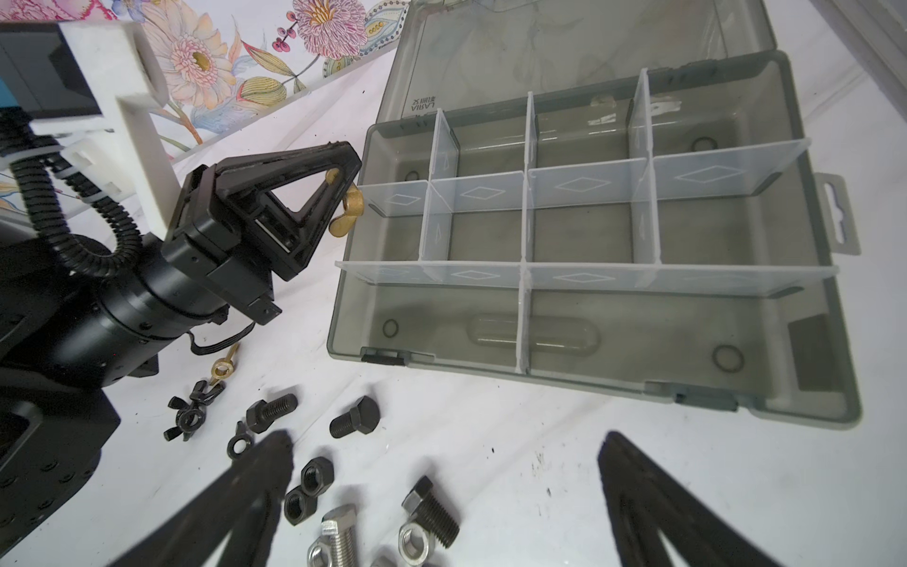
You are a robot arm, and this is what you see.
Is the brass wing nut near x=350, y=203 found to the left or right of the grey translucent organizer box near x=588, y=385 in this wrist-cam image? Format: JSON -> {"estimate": "left"}
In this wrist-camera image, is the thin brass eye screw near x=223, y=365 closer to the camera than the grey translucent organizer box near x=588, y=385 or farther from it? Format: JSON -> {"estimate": "farther"}
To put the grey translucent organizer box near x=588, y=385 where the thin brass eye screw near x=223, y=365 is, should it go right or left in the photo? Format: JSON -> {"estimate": "left"}
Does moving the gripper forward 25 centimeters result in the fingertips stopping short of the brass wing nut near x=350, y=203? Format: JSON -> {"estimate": false}
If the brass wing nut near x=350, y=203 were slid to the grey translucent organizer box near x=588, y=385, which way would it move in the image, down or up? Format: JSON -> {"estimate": "down"}
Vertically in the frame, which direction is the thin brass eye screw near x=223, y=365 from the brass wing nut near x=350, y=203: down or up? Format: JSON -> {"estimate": "down"}
